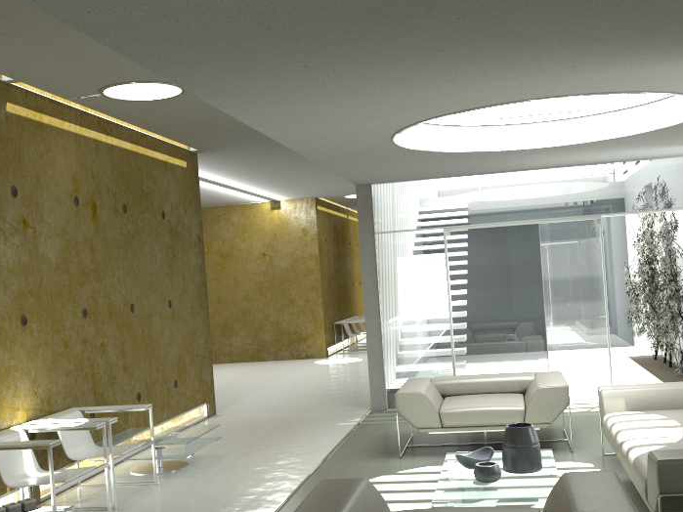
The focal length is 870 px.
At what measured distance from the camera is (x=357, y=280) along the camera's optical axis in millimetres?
22096

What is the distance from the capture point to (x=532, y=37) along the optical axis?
4.25 meters

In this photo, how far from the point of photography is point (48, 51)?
604 cm

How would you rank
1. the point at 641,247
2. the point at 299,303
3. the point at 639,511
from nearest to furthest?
the point at 639,511 → the point at 641,247 → the point at 299,303

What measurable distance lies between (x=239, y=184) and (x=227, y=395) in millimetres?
3734

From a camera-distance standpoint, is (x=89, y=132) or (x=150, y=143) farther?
(x=150, y=143)

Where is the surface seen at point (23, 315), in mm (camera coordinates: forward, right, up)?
(6791, -2483, -464)

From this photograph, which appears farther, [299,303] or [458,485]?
[299,303]

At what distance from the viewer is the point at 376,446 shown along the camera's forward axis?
26.6ft

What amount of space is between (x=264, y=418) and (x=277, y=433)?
1109mm

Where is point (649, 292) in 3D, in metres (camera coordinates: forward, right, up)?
(11.45, 4.09, -0.49)

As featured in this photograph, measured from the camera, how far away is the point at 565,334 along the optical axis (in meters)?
9.86

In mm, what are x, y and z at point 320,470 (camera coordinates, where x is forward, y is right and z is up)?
(7229, -173, -1804)

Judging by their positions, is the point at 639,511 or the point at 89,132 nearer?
the point at 639,511

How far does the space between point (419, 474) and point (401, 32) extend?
3.96m

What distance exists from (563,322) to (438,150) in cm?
309

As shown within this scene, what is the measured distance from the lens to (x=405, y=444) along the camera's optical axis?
26.6ft

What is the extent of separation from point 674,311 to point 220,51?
24.7ft

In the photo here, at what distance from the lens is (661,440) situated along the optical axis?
215 inches

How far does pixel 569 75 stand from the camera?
516 centimetres

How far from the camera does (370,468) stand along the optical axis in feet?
23.5

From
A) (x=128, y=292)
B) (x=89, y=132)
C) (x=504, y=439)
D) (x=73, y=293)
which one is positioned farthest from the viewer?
(x=128, y=292)

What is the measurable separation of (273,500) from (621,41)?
396 cm
